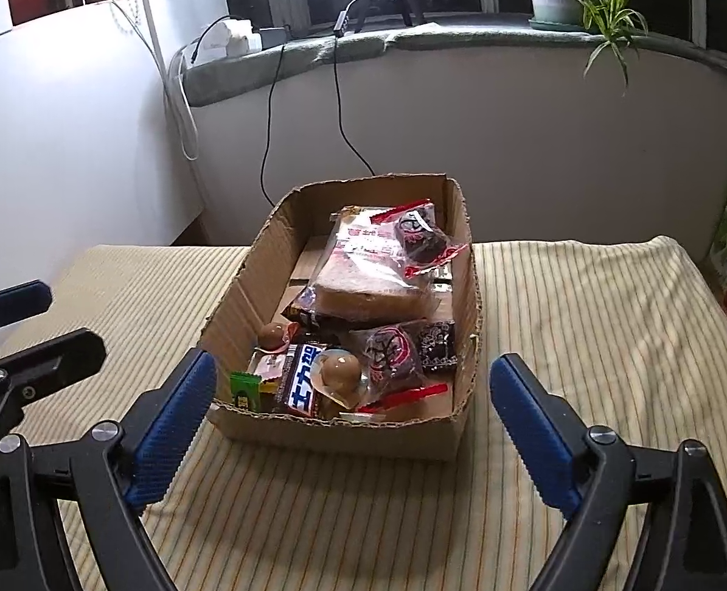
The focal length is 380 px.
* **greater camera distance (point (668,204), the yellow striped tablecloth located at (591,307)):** point (668,204)
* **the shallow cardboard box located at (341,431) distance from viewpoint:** 7.0 inches
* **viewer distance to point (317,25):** 44.6 inches
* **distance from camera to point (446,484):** 7.9 inches
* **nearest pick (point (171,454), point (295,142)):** point (171,454)
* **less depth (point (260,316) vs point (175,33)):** point (260,316)
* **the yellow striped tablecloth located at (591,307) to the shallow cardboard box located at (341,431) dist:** 9.2 inches
